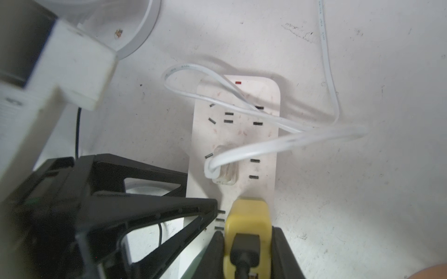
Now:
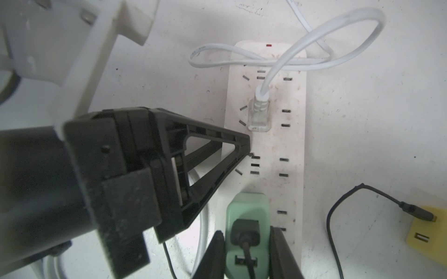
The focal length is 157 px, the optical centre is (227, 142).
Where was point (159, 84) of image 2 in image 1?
[185, 110]
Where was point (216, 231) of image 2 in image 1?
on the gripper
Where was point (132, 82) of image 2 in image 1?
[156, 103]
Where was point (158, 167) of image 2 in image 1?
moved
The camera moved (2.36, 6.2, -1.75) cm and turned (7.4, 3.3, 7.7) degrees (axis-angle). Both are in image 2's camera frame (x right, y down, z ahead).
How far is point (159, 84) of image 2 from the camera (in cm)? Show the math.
Same point in image 1: (185, 110)
Lens distortion: small
Without the rotation = (185, 110) rotated by (-7.4, -3.3, -7.7) degrees = (173, 137)
Disparity in y = 137 − 84 = 53 px
Pixels from centre = 137 − 142 = -5 px
Depth = (focal length × move down − pixels from centre × move ahead) ÷ disparity = (157 × 6.2 − (-5) × (-1.75)) ÷ 53 = (973.4 − 8.75) ÷ 53 = 964.65 ÷ 53 = 18.2 cm
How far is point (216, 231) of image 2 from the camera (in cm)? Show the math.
Same point in image 1: it moves with the camera, so can't triangulate
Estimated depth ≈ 8.8 cm
